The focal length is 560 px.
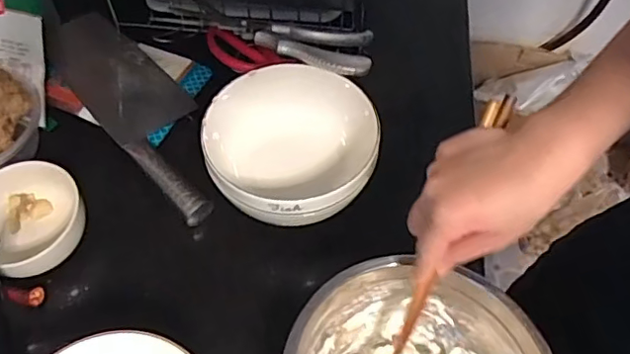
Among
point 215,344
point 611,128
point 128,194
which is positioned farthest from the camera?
point 128,194

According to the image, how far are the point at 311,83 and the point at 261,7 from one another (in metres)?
0.150

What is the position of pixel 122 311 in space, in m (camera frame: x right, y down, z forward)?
(-0.171, 0.118, 0.498)

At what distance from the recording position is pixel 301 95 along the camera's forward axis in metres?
0.543

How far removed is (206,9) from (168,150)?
172 mm

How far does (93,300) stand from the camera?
50.1 centimetres

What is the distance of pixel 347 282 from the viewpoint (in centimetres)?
45.3

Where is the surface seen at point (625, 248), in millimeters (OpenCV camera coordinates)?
(235, 53, 444)

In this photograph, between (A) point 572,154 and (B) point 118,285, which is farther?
(B) point 118,285

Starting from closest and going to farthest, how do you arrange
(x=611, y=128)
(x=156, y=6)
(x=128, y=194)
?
(x=611, y=128), (x=128, y=194), (x=156, y=6)

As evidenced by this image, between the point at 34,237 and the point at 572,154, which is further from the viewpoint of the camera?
the point at 34,237

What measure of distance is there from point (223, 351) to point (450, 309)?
0.197m

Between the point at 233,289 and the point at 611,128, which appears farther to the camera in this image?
the point at 233,289

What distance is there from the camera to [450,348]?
0.489 meters

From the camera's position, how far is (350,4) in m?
0.601

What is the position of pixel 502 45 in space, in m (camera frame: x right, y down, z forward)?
(0.438, -0.309, 1.317)

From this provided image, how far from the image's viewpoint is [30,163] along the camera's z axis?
1.697ft

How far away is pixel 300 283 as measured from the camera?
53.8 cm

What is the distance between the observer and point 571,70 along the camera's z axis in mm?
1249

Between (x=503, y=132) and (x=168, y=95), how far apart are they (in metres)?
0.384

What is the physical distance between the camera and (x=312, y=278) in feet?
1.775

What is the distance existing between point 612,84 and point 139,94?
466 millimetres

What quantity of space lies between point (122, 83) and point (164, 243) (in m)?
0.204
